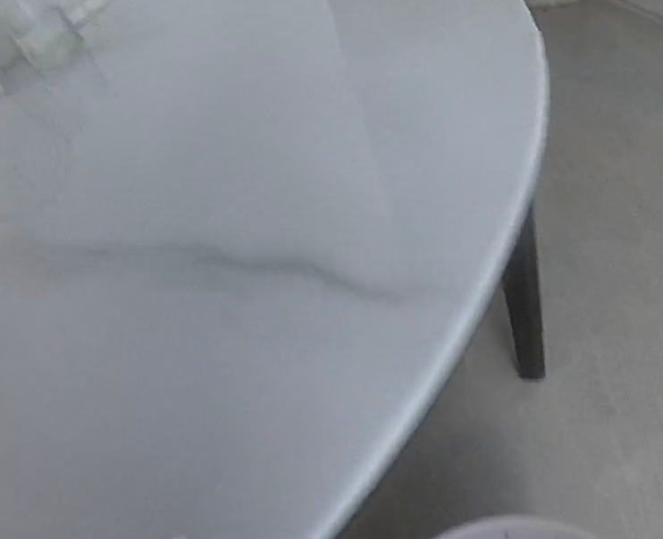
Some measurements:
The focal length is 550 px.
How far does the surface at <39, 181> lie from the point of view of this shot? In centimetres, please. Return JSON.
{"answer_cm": 50.3}

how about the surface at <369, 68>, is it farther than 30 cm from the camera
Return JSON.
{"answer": true}

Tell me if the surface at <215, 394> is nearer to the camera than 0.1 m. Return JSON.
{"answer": false}

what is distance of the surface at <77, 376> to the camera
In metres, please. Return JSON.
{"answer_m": 0.327}

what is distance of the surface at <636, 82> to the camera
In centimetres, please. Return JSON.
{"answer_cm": 144.4}

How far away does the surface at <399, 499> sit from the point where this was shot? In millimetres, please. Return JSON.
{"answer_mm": 924}

